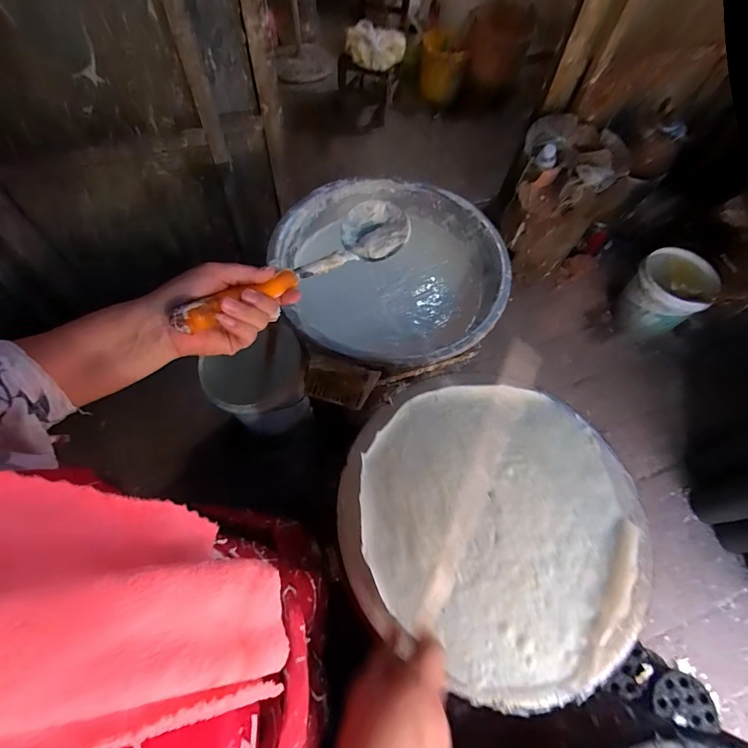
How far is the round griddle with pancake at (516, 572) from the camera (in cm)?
49.1
